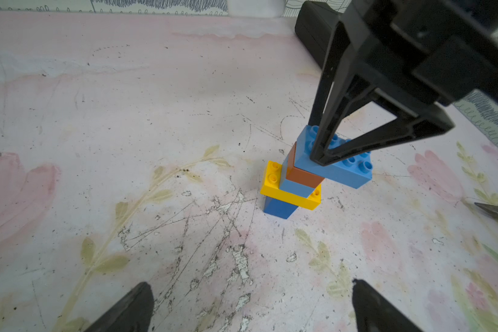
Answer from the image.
Relative to the hand, does the long blue brick near column 343, row 170 fall on the left or right?
right
Along the approach direction, how far is the square dark blue brick near column 280, row 209 past the fingertips in cm? Digits only.
14.0
Distance from the end of the fingers to the square light blue brick near column 296, row 188, please. [cm] Digits only.
12.4
Is the square dark blue brick near column 280, row 209 to the gripper's left or to its right?
right
How far must the end effector move forward until its tips are level with the long yellow brick near column 272, row 176 in cm? Digits only.
13.2
Given the gripper's current pointing direction, how far ahead of the fingertips is the long blue brick near column 343, row 170 in cm? Digits only.
9.2
To center the gripper on the long yellow brick near column 272, row 176, go left or right?
right
